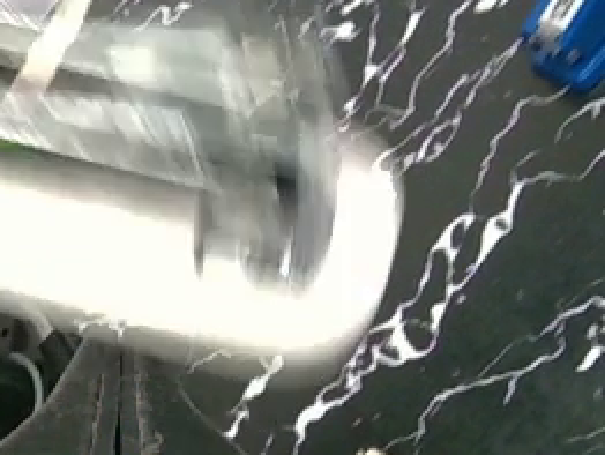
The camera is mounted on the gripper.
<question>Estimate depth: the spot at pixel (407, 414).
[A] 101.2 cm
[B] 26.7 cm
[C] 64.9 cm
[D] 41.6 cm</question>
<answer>D</answer>
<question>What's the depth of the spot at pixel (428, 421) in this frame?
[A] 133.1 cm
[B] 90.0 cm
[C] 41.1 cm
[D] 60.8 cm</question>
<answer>C</answer>
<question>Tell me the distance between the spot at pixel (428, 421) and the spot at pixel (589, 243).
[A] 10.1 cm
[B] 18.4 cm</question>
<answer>A</answer>
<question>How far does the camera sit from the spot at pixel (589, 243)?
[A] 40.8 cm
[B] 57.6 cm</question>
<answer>A</answer>
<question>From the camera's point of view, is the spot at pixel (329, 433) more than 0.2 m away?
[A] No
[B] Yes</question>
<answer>B</answer>
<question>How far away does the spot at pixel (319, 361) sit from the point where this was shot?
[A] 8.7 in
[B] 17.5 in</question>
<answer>B</answer>
